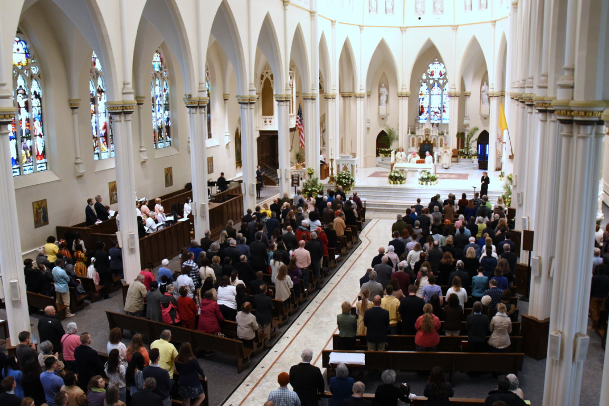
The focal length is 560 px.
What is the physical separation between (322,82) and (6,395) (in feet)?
106

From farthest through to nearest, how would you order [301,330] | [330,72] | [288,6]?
1. [330,72]
2. [288,6]
3. [301,330]

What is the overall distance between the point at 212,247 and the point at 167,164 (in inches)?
438

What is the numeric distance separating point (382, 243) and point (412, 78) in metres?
19.4

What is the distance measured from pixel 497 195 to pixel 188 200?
13144mm

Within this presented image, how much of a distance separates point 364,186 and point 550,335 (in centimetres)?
1849

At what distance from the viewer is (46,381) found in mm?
7238

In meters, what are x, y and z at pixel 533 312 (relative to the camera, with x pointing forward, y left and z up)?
(10.54, -4.31, -2.07)

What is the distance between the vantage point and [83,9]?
41.4 feet

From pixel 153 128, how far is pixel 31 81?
248 inches

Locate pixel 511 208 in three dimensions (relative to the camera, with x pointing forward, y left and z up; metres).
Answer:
(18.54, -6.86, -0.18)

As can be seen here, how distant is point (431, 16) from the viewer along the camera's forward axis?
29964mm

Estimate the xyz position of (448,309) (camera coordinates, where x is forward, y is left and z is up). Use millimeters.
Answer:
(9531, -2450, -1816)

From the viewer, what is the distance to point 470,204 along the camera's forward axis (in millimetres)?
16402

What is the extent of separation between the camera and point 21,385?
7.66m

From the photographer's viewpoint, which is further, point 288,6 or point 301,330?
point 288,6

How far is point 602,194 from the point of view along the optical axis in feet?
66.9

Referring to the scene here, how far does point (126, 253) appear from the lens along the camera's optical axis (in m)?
13.6

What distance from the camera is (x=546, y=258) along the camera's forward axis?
385 inches

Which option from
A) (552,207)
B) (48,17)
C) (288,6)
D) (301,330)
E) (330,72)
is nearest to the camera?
(552,207)

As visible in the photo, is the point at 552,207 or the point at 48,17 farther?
the point at 48,17

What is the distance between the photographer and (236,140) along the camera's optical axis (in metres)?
29.3

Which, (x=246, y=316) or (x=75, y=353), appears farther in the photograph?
(x=246, y=316)
